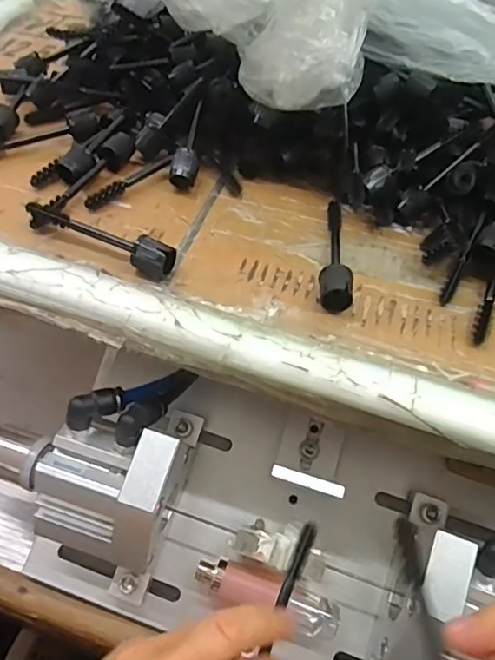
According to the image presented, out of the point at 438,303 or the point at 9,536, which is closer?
the point at 438,303

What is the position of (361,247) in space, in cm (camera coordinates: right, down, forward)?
(6.7, -4.9, 30.9)

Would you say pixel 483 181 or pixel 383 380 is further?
pixel 483 181

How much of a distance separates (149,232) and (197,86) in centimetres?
10.5

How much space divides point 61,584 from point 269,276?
217 millimetres

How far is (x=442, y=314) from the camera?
277mm

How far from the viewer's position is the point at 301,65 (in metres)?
0.285

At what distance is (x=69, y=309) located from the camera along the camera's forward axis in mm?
252

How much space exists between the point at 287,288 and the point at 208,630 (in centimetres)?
16.2

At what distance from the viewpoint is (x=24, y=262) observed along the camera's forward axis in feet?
0.849

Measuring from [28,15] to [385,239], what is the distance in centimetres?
40.6

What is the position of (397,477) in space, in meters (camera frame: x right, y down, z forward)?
(0.091, 0.090, 0.321)

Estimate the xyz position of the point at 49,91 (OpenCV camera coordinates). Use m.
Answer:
(-0.138, -0.167, 0.369)

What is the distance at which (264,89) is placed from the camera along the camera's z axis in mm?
303

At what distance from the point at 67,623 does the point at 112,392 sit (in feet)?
0.465

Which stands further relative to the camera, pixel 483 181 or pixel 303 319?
pixel 483 181

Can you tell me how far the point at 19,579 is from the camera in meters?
0.312

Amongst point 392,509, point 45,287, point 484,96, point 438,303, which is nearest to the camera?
point 45,287

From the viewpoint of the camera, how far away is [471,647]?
0.159 metres

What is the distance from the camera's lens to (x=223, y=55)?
1.078 feet

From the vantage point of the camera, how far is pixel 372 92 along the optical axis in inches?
13.63

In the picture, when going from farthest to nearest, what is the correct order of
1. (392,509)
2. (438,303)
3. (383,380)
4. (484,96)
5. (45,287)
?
(484,96) > (392,509) > (438,303) > (45,287) > (383,380)

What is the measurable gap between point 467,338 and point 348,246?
8.6cm
